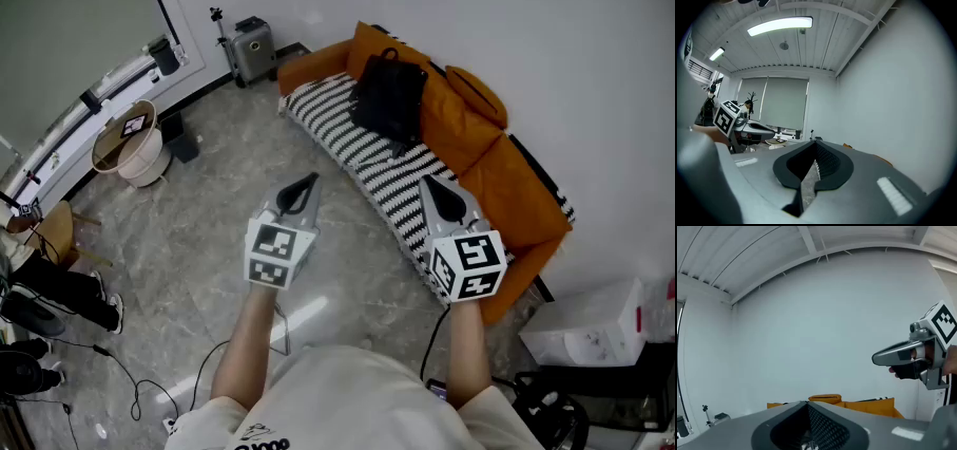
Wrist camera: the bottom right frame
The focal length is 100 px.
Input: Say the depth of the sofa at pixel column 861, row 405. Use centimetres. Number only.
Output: 80.8
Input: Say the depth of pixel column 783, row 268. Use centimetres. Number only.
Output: 146.6
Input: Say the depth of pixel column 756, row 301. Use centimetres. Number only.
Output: 174.3
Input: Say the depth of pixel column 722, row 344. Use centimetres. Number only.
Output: 143.8
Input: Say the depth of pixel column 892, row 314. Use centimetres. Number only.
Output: 114.8
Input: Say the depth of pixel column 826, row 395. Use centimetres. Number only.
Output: 96.9
